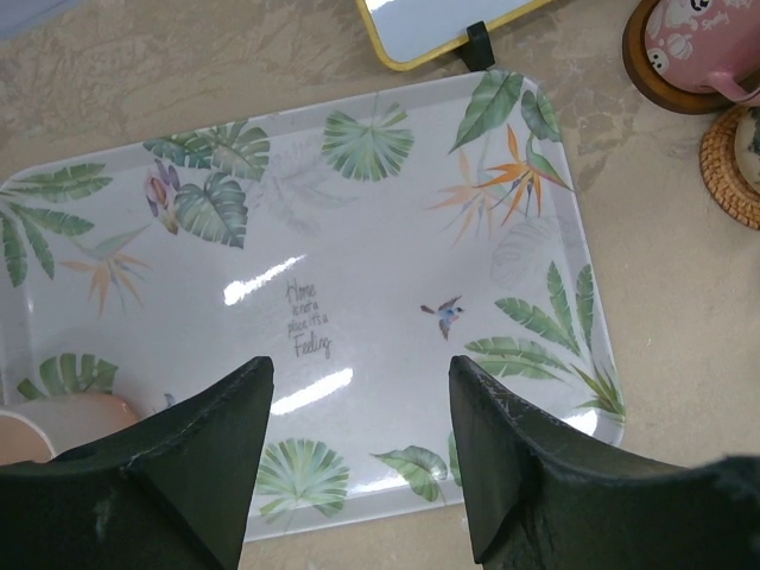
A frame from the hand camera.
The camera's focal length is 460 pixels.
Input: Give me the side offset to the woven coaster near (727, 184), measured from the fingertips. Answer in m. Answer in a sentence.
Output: The arm's lateral step to align the jaws with the woven coaster near (727, 184) is 0.268 m to the right.
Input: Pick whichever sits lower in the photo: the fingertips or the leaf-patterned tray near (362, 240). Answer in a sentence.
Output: In the photo, the fingertips appear lower than the leaf-patterned tray near (362, 240).
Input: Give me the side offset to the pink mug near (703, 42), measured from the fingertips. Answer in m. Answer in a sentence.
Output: The arm's lateral step to align the jaws with the pink mug near (703, 42) is 0.219 m to the right.
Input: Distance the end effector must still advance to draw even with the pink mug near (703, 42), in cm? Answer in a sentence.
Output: The fingertips would draw even with the pink mug near (703, 42) after a forward move of 23.9 cm.
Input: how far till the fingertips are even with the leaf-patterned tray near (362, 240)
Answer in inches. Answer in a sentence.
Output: Only counting the approach direction, the leaf-patterned tray near (362, 240) is forward of the fingertip plane by 7.3 in.
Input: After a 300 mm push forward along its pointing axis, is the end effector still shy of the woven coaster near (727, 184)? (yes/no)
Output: No.
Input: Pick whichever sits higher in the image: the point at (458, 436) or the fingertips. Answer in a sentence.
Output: In the image, the fingertips appear higher than the point at (458, 436).
